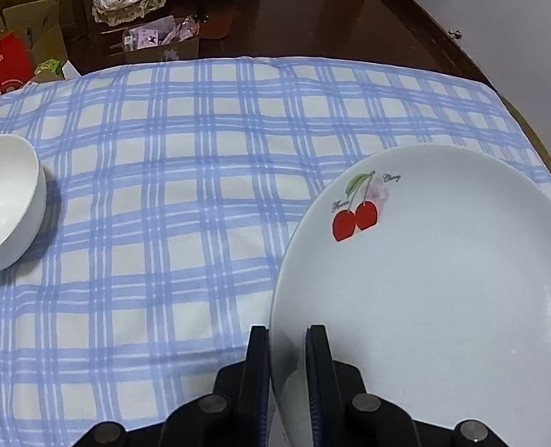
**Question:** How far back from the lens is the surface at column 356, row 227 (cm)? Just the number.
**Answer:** 14.6

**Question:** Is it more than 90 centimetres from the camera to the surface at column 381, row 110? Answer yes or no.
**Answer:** No

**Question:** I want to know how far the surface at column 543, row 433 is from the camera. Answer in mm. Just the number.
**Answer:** 117

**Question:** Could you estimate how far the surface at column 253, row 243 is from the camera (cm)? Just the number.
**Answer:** 28.6

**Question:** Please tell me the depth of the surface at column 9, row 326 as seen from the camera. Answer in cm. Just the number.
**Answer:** 22.1

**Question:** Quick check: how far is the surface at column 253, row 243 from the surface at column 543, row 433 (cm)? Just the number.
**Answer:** 25.0

